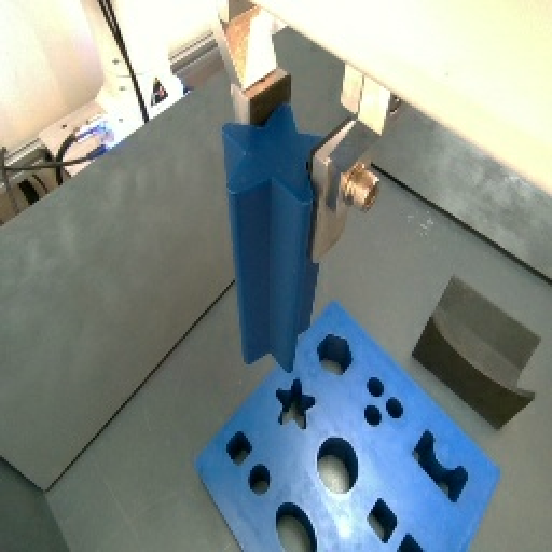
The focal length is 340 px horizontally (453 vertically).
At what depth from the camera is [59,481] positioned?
393 mm

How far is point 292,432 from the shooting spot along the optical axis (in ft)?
1.210

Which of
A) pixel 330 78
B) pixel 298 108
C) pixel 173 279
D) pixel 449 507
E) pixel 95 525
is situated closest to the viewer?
pixel 449 507

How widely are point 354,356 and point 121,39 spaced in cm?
46.9

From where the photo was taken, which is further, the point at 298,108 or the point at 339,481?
the point at 298,108

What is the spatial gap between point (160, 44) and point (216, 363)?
393mm

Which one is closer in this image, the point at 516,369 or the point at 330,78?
the point at 516,369

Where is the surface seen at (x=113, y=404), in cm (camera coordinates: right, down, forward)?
(-19.7, 11.9, 42.4)

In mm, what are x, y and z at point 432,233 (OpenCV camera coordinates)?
(276, -57, 570)

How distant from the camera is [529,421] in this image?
16.52 inches

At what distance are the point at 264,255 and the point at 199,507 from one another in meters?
0.319

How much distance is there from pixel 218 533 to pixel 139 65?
51.2 centimetres

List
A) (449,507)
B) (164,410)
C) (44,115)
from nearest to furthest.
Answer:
(449,507) → (164,410) → (44,115)

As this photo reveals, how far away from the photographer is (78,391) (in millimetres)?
401

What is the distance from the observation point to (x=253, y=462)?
0.354 metres

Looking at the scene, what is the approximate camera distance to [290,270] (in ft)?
0.457

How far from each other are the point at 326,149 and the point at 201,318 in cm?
40.8

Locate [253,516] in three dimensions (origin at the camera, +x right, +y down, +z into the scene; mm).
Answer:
(-16, 176, 330)

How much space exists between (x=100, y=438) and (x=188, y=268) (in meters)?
0.197

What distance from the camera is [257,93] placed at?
0.430 feet

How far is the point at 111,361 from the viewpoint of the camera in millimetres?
422

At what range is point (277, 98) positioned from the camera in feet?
0.455

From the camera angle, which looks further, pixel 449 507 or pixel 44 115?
pixel 44 115
